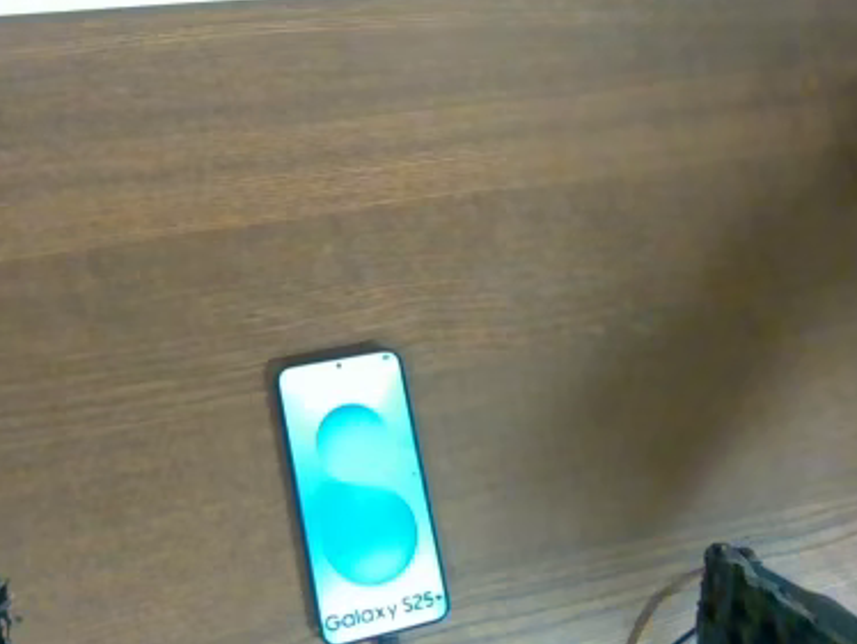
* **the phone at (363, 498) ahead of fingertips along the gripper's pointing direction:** 267 millimeters
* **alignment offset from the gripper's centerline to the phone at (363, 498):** right 1 millimeter and down 202 millimeters
